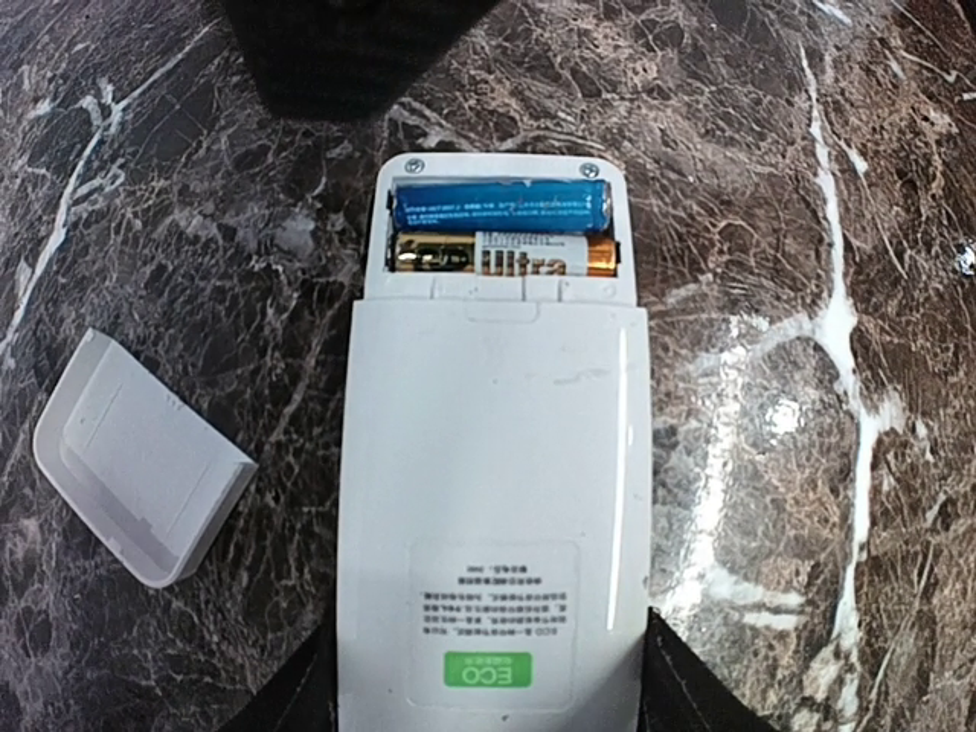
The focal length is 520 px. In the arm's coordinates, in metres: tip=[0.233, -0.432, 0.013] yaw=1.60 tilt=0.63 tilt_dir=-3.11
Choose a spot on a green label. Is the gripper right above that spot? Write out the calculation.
Green label: at (465, 670)
Spot straight below the gripper: (487, 645)
Offset right in the picture ≈ -0.003 m
Offset up in the picture ≈ 0.000 m
Picture right, in the arm's axes = (cos(yaw), sin(yaw)) = (cos(1.60), sin(1.60)) = (-0.029, 1.000)
Picture up, in the arm's axes = (-sin(yaw), cos(yaw)) = (-1.000, -0.029)
Move = offset right × picture right + offset up × picture up = -0.003 × (-0.029, 1.000) + 0.000 × (-1.000, -0.029) = (0.000, -0.003) m
New position = tip + move = (0.233, -0.432) + (0.000, -0.003) = (0.233, -0.435) m
Distance to move = √(0.000² + (-0.003)²) = 0.003 m
Lined up (within 0.02 m)? 0.003 < 0.02, so yes
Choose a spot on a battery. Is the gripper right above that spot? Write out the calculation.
Battery: at (537, 206)
Spot straight below the gripper: (487, 645)
Offset right in the picture ≈ 0.011 m
Offset up in the picture ≈ 0.084 m
Picture right, in the arm's axes = (cos(yaw), sin(yaw)) = (cos(1.60), sin(1.60)) = (-0.029, 1.000)
Picture up, in the arm's axes = (-sin(yaw), cos(yaw)) = (-1.000, -0.029)
Move = offset right × picture right + offset up × picture up = 0.011 × (-0.029, 1.000) + 0.084 × (-1.000, -0.029) = (-0.084, 0.009) m
New position = tip + move = (0.233, -0.432) + (-0.084, 0.009) = (0.149, -0.423) m
Distance to move = √((-0.084)² + 0.009²) = 0.084 m
Lined up (within 0.02 m)? 0.084 ≥ 0.02, so no
